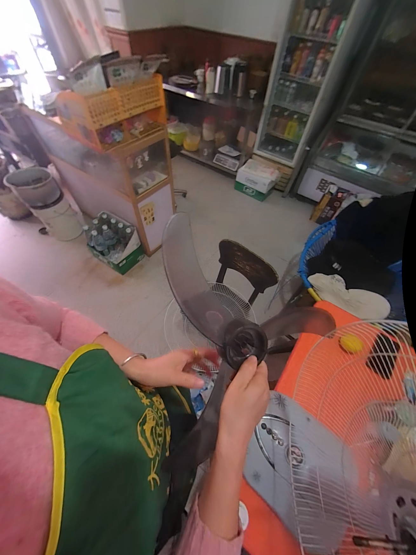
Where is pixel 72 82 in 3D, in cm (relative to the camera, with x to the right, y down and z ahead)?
(-58.2, -83.7, 85.1)

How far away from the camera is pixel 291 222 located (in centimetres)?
200.2

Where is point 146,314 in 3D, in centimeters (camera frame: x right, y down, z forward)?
(-44.5, 27.2, 144.5)

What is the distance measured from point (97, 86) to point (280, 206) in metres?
1.77

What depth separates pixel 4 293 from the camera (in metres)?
0.19

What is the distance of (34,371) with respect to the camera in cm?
17.8

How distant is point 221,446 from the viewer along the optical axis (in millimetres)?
248

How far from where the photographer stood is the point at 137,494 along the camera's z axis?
232 mm

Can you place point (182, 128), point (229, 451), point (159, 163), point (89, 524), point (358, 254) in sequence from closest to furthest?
point (89, 524) → point (229, 451) → point (358, 254) → point (159, 163) → point (182, 128)

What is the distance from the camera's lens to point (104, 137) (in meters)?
1.03

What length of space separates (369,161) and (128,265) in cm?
234.2

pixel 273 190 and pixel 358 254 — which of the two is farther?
pixel 273 190

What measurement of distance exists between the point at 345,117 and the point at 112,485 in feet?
8.00

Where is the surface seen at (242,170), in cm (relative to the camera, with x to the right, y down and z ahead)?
(35.1, -108.5, 202.0)

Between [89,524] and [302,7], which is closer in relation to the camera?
[89,524]

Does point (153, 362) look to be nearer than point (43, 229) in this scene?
Yes

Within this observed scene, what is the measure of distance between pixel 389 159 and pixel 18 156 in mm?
3029

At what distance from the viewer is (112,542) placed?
0.609 feet

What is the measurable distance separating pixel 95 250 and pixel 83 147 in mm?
676

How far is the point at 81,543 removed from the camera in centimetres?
16.3

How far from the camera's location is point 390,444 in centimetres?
54.7

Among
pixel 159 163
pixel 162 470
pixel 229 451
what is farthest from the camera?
pixel 159 163

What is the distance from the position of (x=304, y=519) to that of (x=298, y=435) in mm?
171
